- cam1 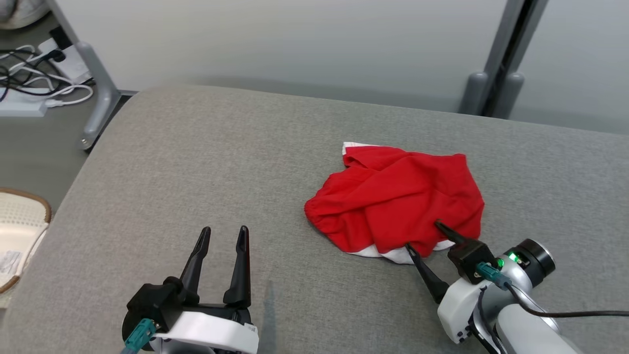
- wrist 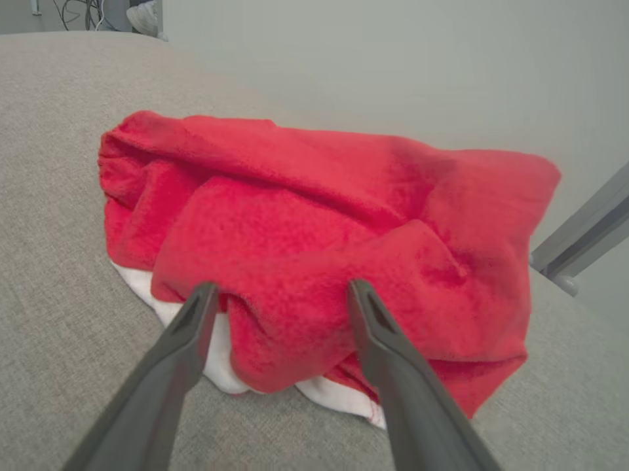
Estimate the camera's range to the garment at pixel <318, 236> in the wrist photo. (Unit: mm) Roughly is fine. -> 131 millimetres.
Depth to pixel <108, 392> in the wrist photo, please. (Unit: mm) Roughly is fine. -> 114 millimetres.
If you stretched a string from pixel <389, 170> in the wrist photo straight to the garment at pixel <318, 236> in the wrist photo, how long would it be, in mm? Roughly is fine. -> 49 millimetres.
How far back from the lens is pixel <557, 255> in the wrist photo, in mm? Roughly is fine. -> 533 millimetres.
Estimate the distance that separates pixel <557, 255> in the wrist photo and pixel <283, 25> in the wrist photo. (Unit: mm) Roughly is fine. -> 612 millimetres.
